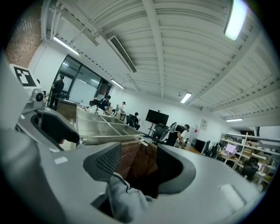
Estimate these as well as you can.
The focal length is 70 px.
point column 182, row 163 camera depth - 0.05 m.
